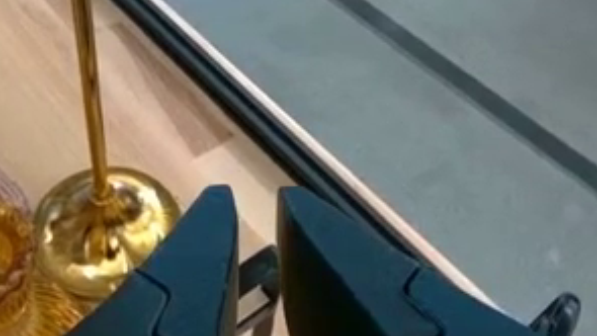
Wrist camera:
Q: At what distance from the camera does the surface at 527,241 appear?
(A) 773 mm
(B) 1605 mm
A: B
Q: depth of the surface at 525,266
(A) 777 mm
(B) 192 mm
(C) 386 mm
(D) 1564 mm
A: D
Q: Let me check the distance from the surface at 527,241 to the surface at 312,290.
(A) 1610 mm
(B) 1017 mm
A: A
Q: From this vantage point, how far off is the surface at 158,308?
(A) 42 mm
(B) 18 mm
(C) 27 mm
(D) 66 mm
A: D
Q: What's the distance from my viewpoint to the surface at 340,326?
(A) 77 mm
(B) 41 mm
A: A
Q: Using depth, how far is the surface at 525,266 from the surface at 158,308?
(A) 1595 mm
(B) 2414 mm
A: A
